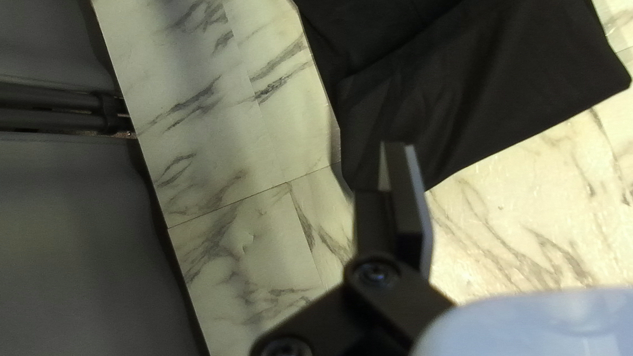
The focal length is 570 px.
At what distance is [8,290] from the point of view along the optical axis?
47.1 cm

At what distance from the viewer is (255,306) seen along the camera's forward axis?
626mm

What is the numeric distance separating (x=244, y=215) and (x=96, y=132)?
195 mm

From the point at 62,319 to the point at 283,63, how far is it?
0.324m

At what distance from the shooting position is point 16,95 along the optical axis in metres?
0.549

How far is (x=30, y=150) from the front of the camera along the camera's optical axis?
0.551 m

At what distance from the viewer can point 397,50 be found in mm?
545

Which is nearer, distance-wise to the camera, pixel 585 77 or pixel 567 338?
pixel 567 338

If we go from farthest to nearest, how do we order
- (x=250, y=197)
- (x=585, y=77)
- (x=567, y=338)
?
(x=250, y=197), (x=585, y=77), (x=567, y=338)

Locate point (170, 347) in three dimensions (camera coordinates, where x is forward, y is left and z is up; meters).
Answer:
(0.617, 0.156, -0.181)

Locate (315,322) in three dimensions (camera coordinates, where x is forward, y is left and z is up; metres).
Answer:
(0.099, 0.000, -0.025)

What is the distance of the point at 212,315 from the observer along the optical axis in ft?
2.114

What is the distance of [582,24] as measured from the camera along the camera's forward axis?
1.619ft

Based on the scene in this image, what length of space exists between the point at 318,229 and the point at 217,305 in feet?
0.485

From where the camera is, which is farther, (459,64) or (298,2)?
(298,2)

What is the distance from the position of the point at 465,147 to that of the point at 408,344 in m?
0.464

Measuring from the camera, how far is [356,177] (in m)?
0.545

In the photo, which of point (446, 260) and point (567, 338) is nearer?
point (567, 338)

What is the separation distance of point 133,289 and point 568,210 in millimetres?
440

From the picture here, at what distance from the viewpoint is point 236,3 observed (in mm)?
620

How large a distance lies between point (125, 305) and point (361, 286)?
53.6cm

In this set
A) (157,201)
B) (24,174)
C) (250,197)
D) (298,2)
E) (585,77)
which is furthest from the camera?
(157,201)

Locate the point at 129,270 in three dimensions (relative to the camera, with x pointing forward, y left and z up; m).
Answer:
(0.607, 0.196, -0.097)
